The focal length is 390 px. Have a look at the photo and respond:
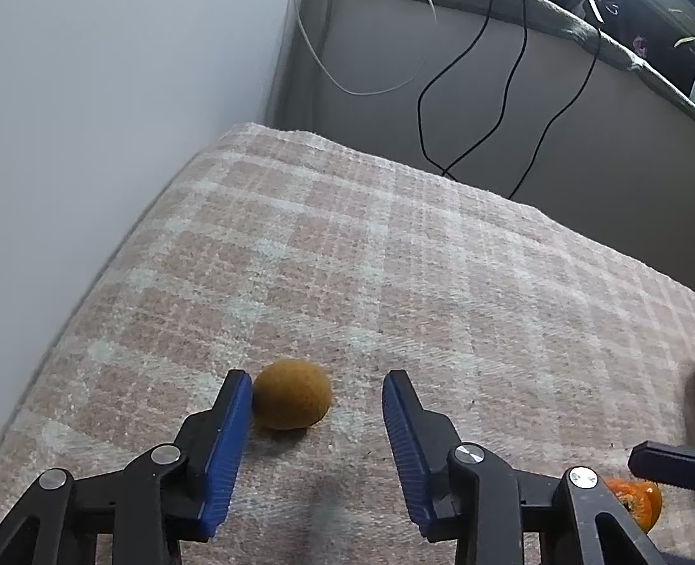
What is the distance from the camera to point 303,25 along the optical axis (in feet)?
1.451

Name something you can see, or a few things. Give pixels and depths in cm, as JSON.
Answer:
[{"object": "checked tablecloth", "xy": [453, 271], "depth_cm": 21.1}, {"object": "brown kiwi", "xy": [292, 395], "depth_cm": 11.6}]

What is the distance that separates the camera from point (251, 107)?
1.189 ft

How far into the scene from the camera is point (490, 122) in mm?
491

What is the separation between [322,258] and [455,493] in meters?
0.136

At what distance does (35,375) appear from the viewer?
11.9 centimetres

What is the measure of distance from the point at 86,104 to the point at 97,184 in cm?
4.0

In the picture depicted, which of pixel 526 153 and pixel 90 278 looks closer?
pixel 90 278

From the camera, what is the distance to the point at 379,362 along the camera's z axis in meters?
0.158

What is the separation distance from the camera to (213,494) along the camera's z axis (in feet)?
0.227

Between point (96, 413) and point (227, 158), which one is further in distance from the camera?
point (227, 158)

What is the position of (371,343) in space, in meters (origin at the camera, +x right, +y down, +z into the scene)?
(0.010, 0.026, 0.163)

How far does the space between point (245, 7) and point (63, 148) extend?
0.210m

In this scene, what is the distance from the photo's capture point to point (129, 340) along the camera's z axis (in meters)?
0.132

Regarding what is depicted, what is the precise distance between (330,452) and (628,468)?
0.516 feet

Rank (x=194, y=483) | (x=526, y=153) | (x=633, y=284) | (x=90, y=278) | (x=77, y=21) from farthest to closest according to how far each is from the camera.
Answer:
(x=526, y=153) → (x=633, y=284) → (x=90, y=278) → (x=77, y=21) → (x=194, y=483)

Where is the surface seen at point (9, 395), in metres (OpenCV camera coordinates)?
(-0.128, 0.044, 0.103)

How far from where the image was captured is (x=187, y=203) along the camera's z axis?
195mm
